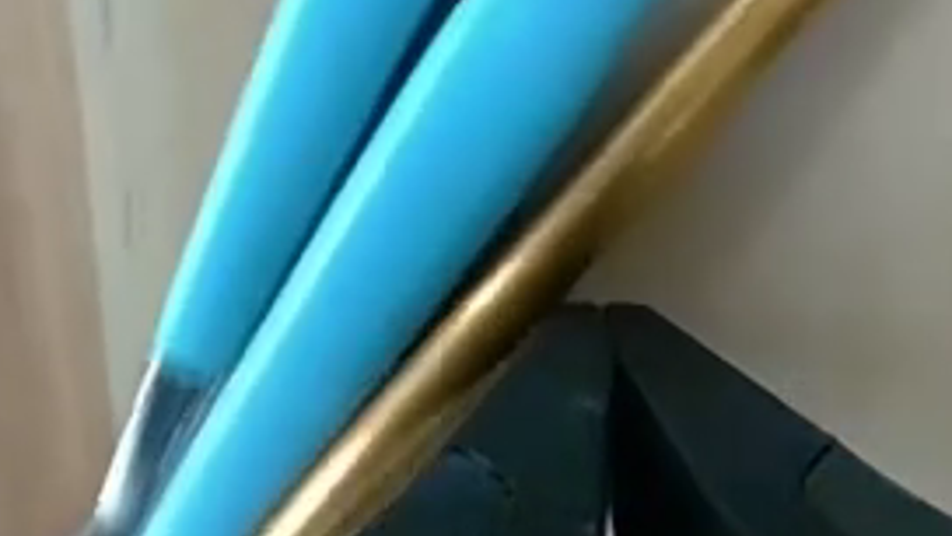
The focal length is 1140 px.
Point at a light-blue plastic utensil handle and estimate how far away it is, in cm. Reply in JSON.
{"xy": [523, 50], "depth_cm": 9.8}
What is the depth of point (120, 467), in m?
0.11
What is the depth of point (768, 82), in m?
0.12
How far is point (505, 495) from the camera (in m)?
0.07
